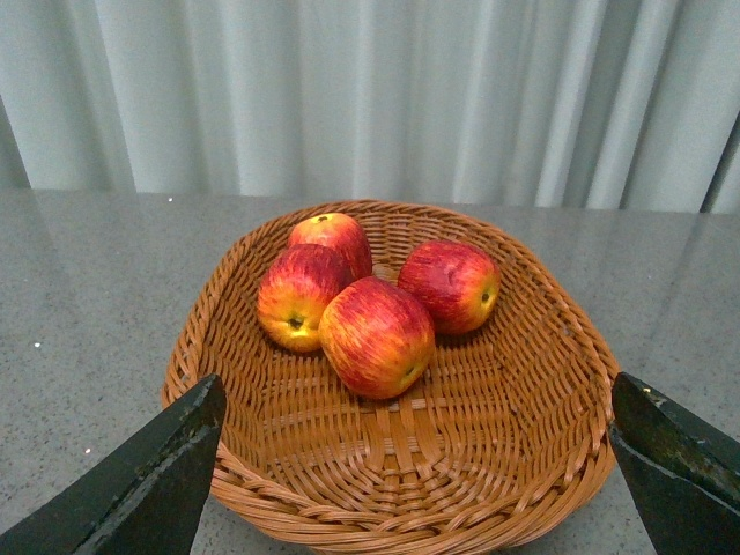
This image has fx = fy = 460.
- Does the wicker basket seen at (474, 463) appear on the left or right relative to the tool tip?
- Right
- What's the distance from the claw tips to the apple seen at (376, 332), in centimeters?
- 15.8cm
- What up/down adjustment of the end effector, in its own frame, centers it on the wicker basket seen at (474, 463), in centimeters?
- 14.0cm down
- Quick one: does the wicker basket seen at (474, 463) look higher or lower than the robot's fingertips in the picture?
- Lower
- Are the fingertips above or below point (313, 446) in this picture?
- Above
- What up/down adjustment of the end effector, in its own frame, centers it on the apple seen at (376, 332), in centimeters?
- 8.3cm down
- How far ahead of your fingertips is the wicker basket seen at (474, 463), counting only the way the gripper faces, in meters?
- 0.090m
